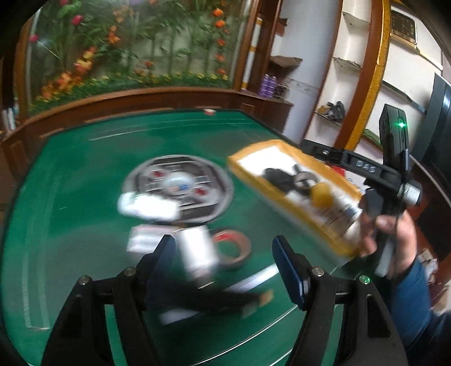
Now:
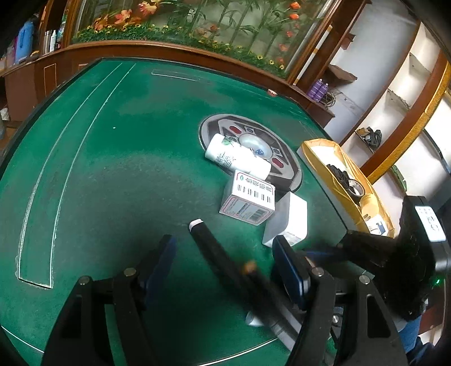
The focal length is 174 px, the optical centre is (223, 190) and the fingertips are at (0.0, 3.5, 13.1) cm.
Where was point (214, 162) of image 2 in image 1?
[135, 215]
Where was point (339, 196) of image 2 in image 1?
[278, 201]
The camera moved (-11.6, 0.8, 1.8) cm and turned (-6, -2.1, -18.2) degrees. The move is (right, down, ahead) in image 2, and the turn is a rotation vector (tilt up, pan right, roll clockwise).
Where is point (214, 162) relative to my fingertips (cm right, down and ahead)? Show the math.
Same point in image 1: (135, 215)
Lens distortion: too large to triangulate
Depth by eye: about 22.9 cm
Right of the camera = (x - centre x) * depth / focal length = (214 - 223) * 22.9 / 174 = -1.2 cm
Down from the camera = (y - centre y) * depth / focal length = (162 - 190) * 22.9 / 174 = -3.7 cm
From the fingertips = (right, down, depth) - fingertips = (-1.2, -3.7, 22.9) - (0.0, 3.5, 13.1) = (-1.2, -7.2, 9.8) cm
Between the fingers? no
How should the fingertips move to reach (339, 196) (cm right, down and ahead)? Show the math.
Same point in image 1: (278, 201)
Lens distortion: too large to triangulate
Depth by eye: about 27.1 cm
Right of the camera: about 21.5 cm
Down from the camera: about 1.2 cm
From the fingertips = (right, down, depth) - fingertips = (21.5, 1.2, 27.1) - (0.0, 3.5, 13.1) = (21.5, -2.3, 14.0) cm
Between the fingers? no
